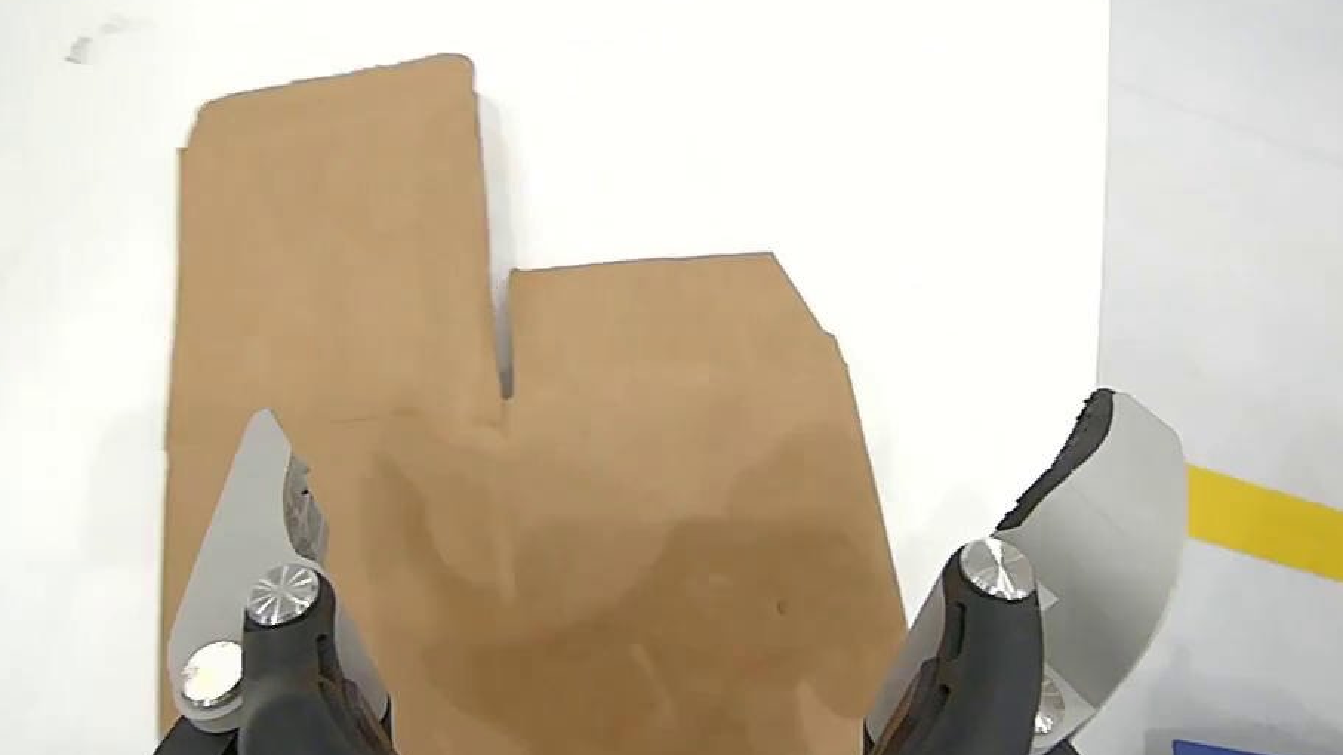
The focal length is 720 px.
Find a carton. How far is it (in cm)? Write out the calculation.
Pixel: (530, 433)
Endpoints: (165, 423), (868, 458)
Size in pixels = √((868 - 165)² + (458 - 423)²) = 704 px
True size ≈ 16.9 cm
Distance from the camera = focal length · true size / size in pixels = 720 · 16.9 / 704 = 17.3 cm
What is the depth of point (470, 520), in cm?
16.8
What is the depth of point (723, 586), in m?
0.165
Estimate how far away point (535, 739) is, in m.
0.154
